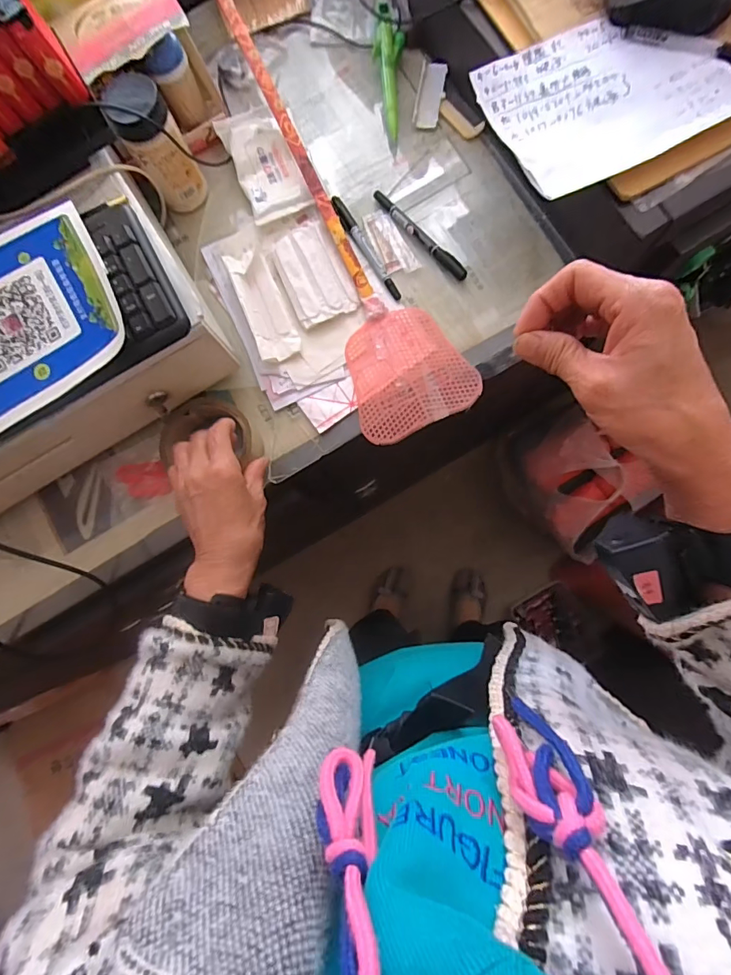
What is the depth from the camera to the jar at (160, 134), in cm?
46.2
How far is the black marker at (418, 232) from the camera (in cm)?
49.2
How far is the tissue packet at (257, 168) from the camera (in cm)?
50.5
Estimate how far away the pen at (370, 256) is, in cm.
49.4
